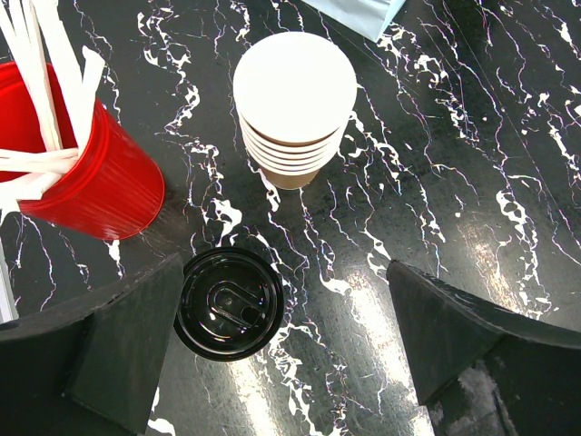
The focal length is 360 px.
from the fingertips, is the round black plastic lid under 90 mm away
Yes or no?
No.
Need to know: does aligning with the red plastic cup require a leftward move of the jaws? Yes or no?
Yes.
Going 160 mm along the direction the fingers point: short of the red plastic cup still? Yes or no?
No.
